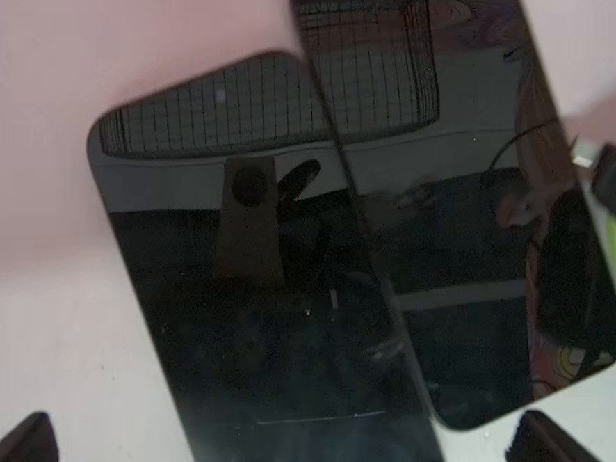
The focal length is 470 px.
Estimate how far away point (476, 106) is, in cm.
15.0
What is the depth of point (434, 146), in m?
0.149
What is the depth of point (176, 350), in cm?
14.0
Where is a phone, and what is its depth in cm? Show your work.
Location: (281, 348)
Endpoints: (161, 365), (382, 287)
Apparent size = sqrt((382 - 161)^2 + (365 - 287)^2) = 234 px
Physical size: about 7.1 cm
Depth = focal length * physical size / apparent size = 470 * 7.1 / 234 = 14.3 cm
